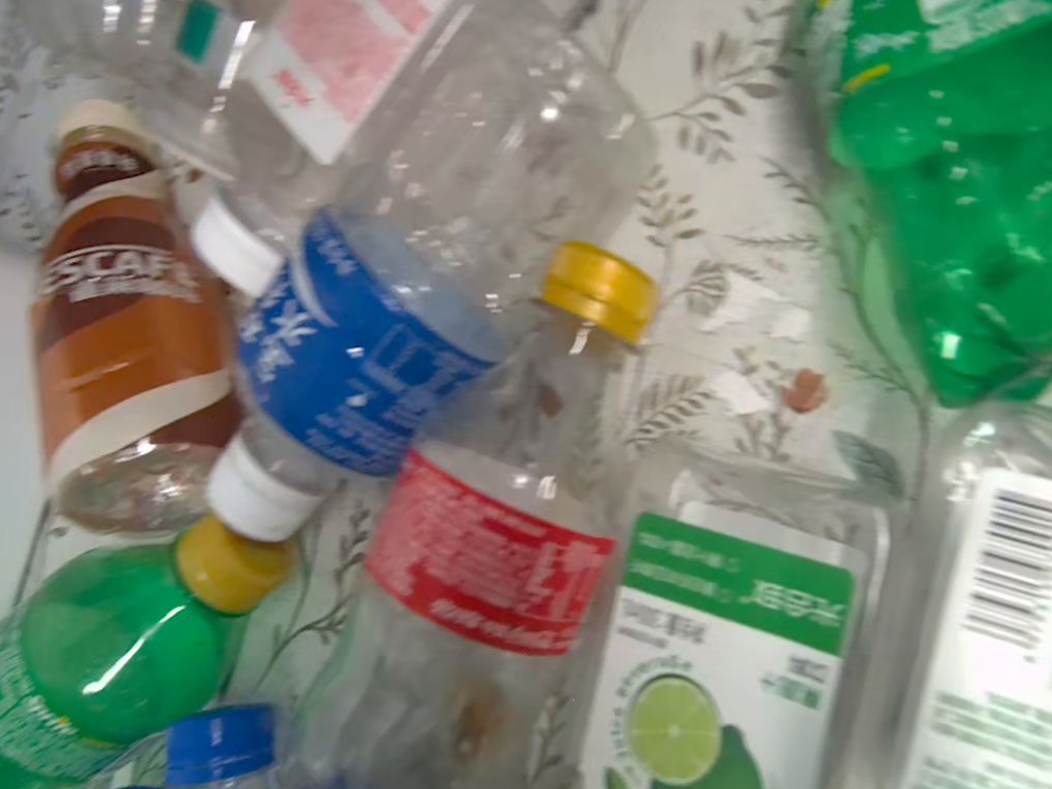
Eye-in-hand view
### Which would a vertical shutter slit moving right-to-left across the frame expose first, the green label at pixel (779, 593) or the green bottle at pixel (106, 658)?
the green label

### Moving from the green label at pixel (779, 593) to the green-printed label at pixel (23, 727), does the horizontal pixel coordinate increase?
no

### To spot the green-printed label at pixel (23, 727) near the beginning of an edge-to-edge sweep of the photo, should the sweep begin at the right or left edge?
left

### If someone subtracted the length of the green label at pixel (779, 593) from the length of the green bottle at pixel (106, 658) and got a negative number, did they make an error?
yes

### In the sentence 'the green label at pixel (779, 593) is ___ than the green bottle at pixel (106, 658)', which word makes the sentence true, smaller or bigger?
smaller

